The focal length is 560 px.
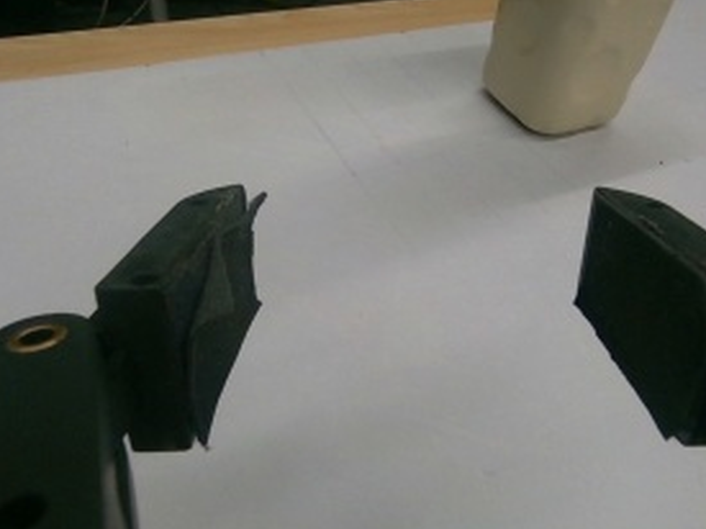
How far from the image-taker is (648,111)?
0.402 metres

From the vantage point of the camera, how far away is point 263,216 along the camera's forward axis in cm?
29.3

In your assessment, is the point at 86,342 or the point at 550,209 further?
the point at 550,209

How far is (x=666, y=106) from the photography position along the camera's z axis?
1.347 ft

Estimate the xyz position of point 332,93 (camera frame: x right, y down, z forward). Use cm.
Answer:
(-1.3, -11.6, 37.9)

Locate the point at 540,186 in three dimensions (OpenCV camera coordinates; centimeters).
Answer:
(11.4, -4.7, 33.1)

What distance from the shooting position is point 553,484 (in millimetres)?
207

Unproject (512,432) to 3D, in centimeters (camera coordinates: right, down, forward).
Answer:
(6.4, 6.8, 22.0)

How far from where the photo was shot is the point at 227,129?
341mm

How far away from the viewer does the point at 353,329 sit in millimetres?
249

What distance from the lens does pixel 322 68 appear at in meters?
0.400

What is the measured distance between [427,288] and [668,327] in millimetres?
186

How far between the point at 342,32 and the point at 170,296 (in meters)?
0.455

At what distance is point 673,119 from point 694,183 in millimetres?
78

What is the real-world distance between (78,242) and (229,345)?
0.203m

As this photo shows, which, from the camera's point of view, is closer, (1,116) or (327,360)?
(327,360)

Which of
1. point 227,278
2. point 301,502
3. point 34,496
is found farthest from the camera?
point 301,502

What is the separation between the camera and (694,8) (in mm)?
549

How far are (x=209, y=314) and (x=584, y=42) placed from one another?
0.983ft

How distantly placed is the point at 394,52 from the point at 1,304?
313mm

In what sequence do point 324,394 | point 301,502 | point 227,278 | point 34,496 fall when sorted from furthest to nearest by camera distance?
1. point 324,394
2. point 301,502
3. point 227,278
4. point 34,496

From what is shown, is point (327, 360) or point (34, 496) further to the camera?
point (327, 360)

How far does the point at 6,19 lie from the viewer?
1482mm
